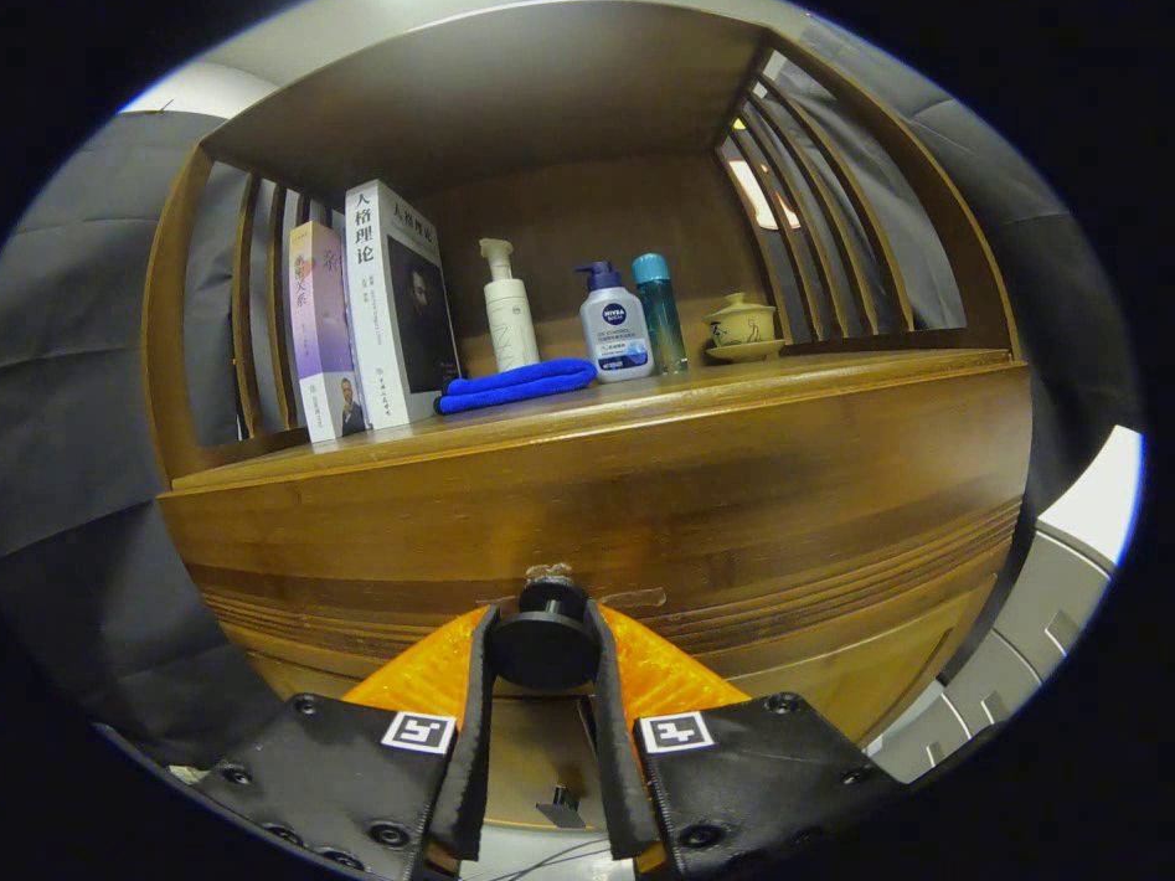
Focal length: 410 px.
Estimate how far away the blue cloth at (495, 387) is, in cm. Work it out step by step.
Real size: about 13.3 cm
Edge pixels: (437, 399), (594, 368)
Apparent size = sqrt((594 - 437)^2 + (399 - 368)^2) = 160 px
Distance = focal length * real size / apparent size = 410 * 13.3 / 160 = 34.1 cm
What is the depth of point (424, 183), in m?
0.412
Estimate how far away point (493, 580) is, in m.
0.151
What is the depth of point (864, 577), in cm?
13.1
